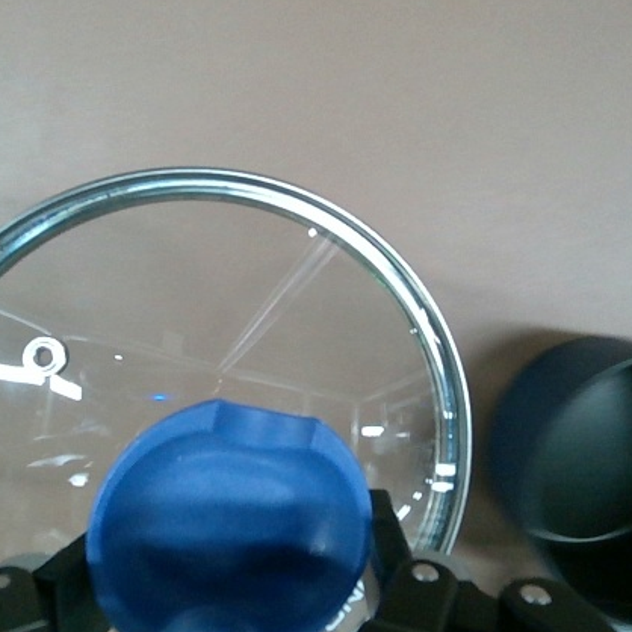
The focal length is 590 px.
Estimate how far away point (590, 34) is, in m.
0.378
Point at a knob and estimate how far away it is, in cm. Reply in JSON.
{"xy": [230, 535], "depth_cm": 12.6}
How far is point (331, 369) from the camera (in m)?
0.394
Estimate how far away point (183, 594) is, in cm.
12.5
